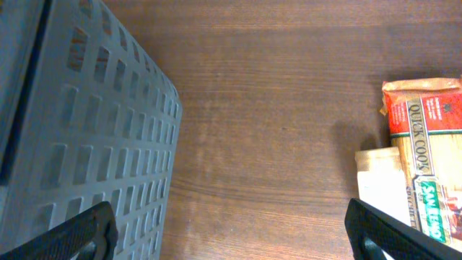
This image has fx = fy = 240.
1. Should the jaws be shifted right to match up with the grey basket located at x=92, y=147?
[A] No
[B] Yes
A
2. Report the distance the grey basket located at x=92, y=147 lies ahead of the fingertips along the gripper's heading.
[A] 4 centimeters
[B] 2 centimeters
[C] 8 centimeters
C
